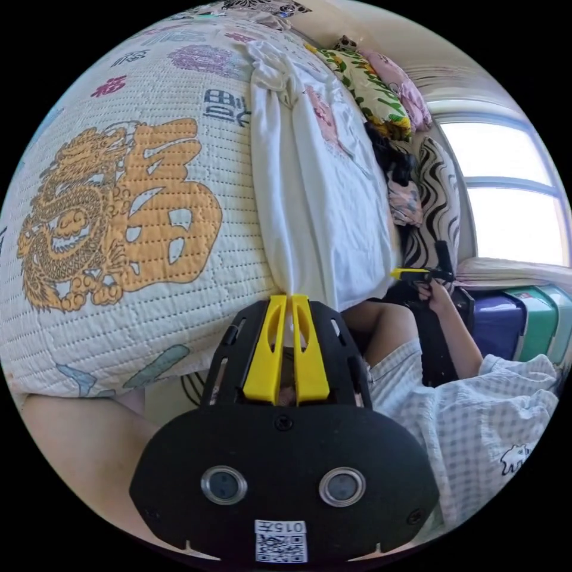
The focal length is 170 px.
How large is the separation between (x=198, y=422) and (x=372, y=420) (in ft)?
0.201

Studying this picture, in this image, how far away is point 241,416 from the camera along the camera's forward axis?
0.047 metres

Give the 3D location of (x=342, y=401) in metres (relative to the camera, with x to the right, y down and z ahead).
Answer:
(0.022, 0.043, 0.056)

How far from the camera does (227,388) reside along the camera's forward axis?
6.1cm

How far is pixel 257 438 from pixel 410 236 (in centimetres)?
98.3

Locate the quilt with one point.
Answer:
(120,196)

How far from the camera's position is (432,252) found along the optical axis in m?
0.602

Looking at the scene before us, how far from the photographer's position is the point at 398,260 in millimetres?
676

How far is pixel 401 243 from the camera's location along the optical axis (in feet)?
2.423

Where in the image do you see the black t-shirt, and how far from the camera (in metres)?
[390, 158], 0.574 metres

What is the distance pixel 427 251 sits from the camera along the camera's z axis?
0.623 m

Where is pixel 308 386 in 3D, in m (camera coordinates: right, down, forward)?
(0.009, 0.039, 0.063)

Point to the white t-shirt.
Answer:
[316,178]

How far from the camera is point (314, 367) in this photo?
2.77 inches

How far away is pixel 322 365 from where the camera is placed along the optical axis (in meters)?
0.071

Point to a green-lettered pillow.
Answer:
(369,89)

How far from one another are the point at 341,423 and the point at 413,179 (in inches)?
47.11

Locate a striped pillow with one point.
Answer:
(438, 202)

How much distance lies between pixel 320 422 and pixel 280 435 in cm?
1.4

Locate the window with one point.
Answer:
[512,190]
